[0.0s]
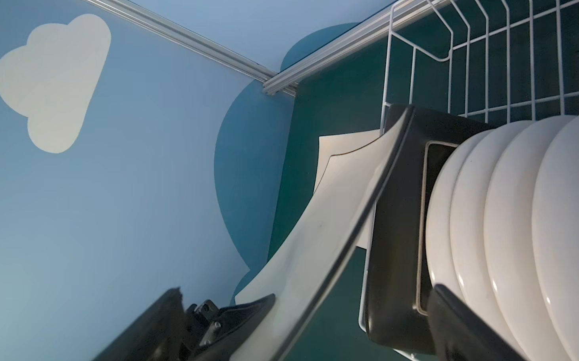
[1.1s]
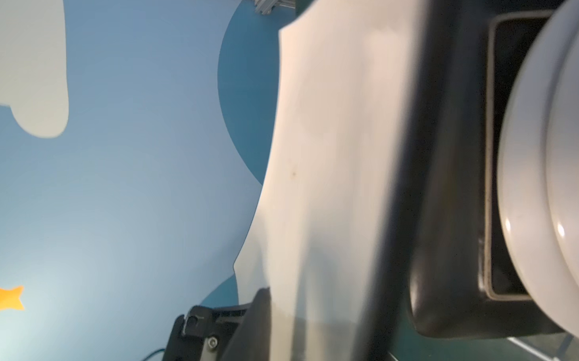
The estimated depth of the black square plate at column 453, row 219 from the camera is 14.1 centimeters.
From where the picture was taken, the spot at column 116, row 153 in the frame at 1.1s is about 61.9 centimeters away.
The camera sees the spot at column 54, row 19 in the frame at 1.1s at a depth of 53.1 centimeters.
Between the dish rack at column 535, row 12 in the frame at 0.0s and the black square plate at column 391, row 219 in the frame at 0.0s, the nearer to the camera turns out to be the black square plate.
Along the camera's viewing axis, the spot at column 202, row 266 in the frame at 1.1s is 74.6 centimeters out.
